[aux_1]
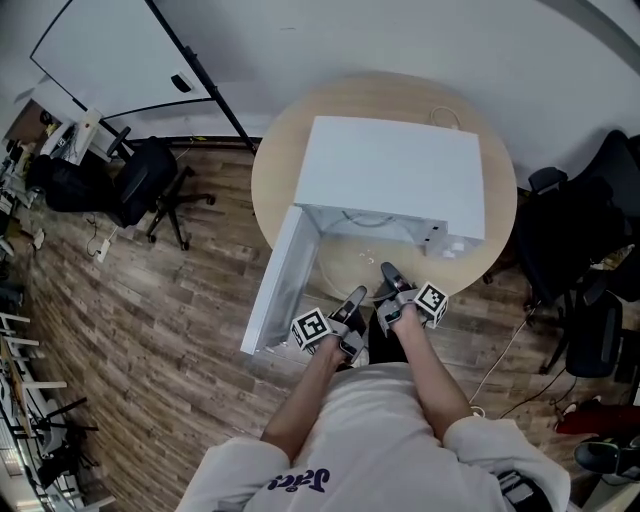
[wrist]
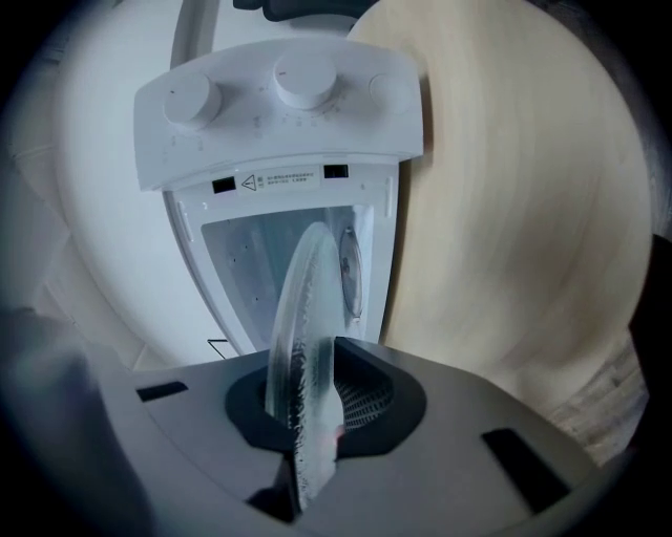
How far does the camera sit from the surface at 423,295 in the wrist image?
16.5 cm.
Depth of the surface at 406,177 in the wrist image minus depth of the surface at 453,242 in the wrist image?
3.7 cm.
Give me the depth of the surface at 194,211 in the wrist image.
11.8 cm.
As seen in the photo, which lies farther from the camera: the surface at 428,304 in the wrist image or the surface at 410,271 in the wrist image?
The surface at 410,271 in the wrist image.
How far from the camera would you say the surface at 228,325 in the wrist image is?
18.6 cm.
